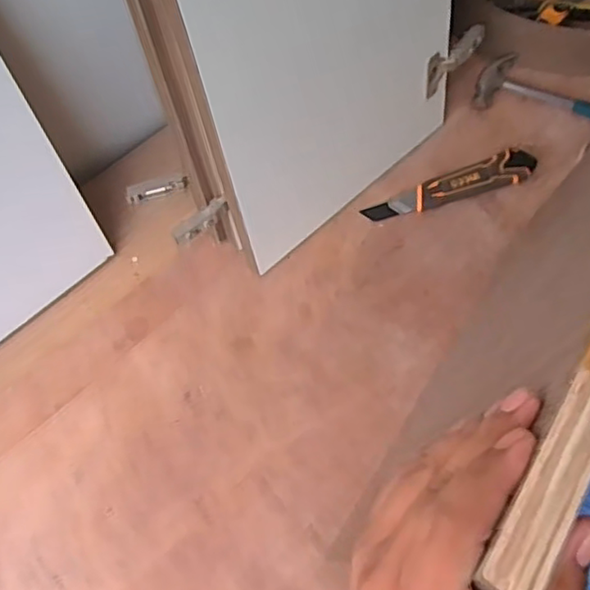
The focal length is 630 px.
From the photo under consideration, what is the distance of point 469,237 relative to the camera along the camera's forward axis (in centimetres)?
80.7

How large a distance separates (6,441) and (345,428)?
37.1 cm

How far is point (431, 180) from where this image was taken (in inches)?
32.24

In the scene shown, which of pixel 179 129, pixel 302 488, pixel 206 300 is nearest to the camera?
pixel 179 129

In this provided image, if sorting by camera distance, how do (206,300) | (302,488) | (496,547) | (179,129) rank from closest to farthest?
(496,547) < (179,129) < (302,488) < (206,300)

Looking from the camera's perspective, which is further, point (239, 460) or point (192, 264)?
point (192, 264)

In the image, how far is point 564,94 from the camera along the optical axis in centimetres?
91.7

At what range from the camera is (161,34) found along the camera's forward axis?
53.6 centimetres

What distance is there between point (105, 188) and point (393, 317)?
0.395 metres

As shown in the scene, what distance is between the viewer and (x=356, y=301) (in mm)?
766

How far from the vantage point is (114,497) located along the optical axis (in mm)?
663

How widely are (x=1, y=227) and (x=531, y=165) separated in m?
0.652

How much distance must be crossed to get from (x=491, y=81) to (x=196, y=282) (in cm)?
50.2

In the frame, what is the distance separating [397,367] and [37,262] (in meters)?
0.433

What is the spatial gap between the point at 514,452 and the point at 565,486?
0.77 inches

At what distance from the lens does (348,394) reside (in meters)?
0.726

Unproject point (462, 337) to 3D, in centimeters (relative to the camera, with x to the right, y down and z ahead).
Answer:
(19.3, 4.7, 76.0)

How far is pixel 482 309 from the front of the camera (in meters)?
0.763

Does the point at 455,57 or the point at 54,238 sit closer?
the point at 54,238

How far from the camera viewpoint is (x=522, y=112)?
2.897 feet

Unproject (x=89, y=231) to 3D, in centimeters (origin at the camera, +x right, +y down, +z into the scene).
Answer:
(-24.1, -7.4, 71.9)

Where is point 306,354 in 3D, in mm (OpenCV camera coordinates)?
(12, 67, 736)

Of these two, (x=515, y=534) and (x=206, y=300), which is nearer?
(x=515, y=534)
